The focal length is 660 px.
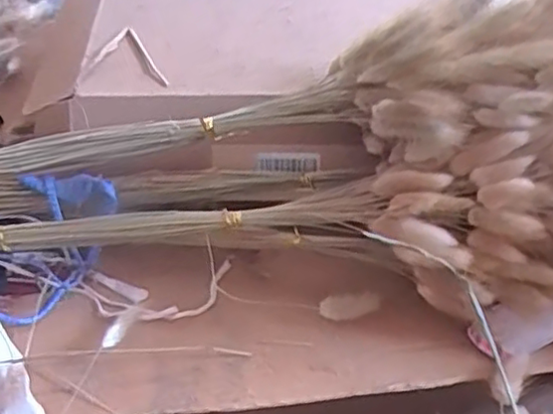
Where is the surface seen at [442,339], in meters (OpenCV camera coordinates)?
(0.116, 0.094, 0.466)

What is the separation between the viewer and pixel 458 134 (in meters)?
0.404

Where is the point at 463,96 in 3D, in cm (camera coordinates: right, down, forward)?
(11.0, -6.4, 40.6)

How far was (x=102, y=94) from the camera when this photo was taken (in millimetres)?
525

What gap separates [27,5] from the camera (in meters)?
0.698

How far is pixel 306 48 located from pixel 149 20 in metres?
0.144

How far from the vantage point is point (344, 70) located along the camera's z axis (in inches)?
16.63

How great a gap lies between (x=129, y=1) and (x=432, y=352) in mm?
395

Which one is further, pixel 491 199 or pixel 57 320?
pixel 57 320

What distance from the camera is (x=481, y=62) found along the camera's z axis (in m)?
0.401

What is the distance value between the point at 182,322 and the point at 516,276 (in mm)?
235

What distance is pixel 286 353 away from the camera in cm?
46.5

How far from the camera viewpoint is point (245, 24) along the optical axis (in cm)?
55.7

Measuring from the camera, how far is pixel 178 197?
50.4 cm

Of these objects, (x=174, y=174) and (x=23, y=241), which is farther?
(x=174, y=174)

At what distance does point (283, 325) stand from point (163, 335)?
9.1 cm

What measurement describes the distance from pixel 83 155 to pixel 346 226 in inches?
7.36

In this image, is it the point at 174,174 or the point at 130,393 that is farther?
the point at 174,174

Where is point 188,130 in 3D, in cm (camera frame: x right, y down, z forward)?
(-5.9, -5.0, 43.9)

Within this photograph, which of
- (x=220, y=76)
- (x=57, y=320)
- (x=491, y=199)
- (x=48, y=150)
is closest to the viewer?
(x=491, y=199)

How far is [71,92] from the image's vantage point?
20.67 inches

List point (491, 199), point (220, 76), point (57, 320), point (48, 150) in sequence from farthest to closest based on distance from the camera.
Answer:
point (220, 76) > point (57, 320) > point (48, 150) > point (491, 199)

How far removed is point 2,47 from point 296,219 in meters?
0.385
